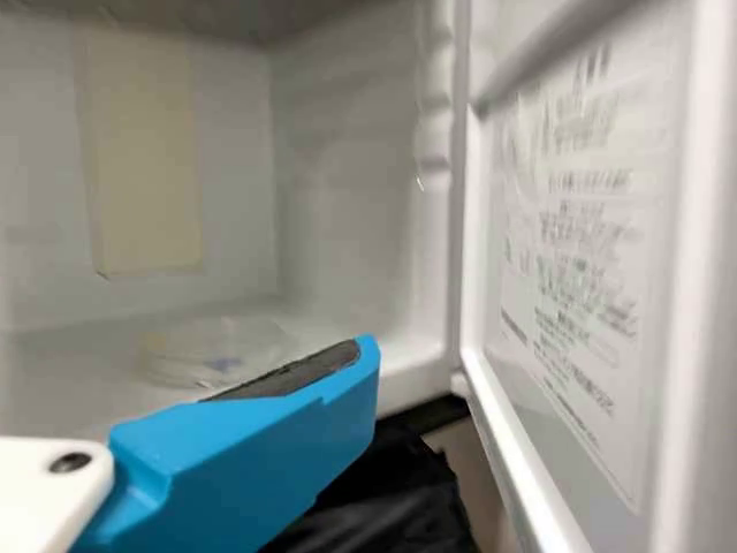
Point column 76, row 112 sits 18 in from the camera.
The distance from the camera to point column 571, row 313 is 7 in.
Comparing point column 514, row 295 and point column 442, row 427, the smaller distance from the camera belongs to point column 514, row 295.
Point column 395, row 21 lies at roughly 15 in from the camera.
